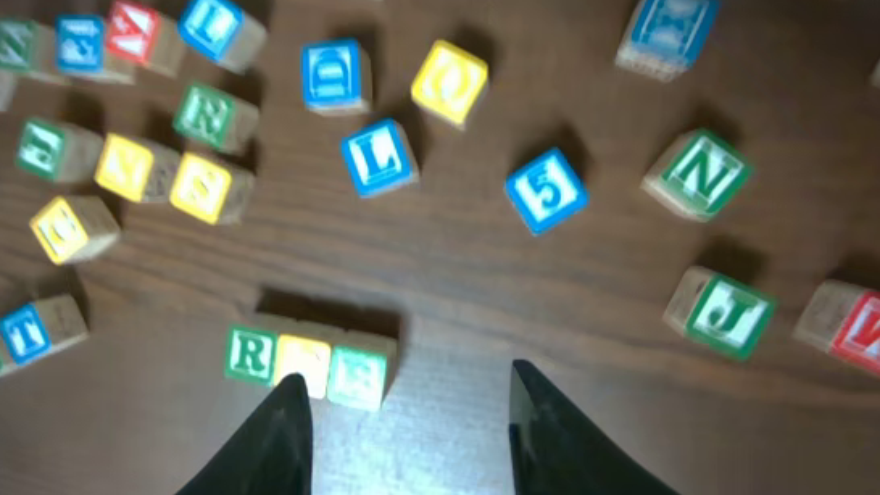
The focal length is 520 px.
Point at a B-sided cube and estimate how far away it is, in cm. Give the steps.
Pixel: (674, 18)
Opposite edges: (634, 17), (702, 46)
Span in the image = sqrt((702 - 634)^2 + (46 - 17)^2) = 74 px
True span: about 3.3 cm
Depth = focal length * true span / span in the image = 520 * 3.3 / 74 = 23.2 cm
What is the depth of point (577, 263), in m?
0.278
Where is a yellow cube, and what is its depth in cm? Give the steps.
Pixel: (452, 81)
Opposite edges: (434, 114), (467, 53)
Span in the image = sqrt((467 - 434)^2 + (114 - 53)^2) = 69 px
True span: about 3.3 cm
Depth = focal length * true span / span in the image = 520 * 3.3 / 69 = 24.9 cm
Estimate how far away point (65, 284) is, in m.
0.344
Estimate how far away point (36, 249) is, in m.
0.348
